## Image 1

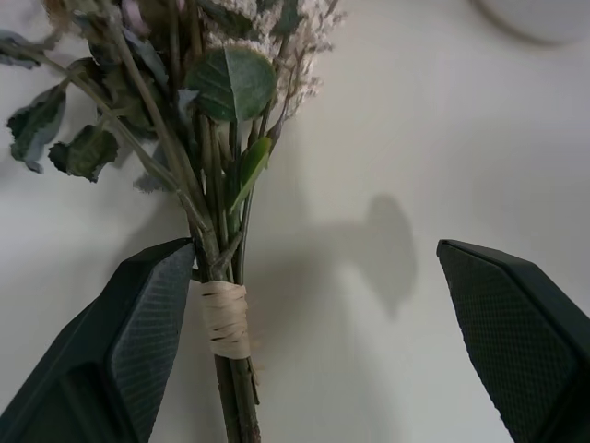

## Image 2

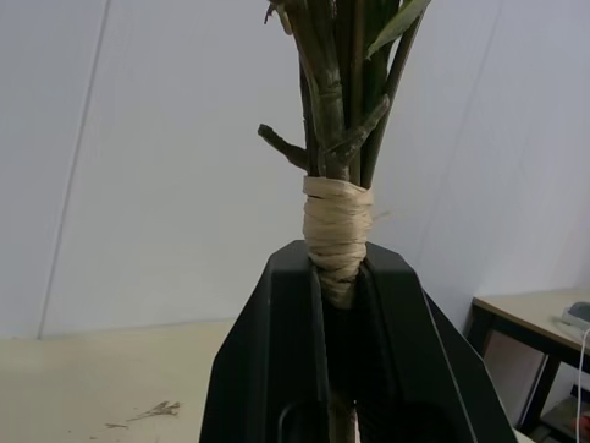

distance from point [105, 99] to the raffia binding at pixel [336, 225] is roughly 48.4 cm
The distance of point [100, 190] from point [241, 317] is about 50.4 cm.
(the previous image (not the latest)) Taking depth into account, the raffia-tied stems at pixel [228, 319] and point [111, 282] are 3.9 cm apart.
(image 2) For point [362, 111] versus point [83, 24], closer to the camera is point [362, 111].
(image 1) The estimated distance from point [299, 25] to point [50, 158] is 9.2 cm.
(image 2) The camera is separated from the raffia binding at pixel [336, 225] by 7.9 cm.
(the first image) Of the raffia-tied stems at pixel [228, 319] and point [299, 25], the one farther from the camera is point [299, 25].
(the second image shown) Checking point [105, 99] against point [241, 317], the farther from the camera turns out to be point [105, 99].
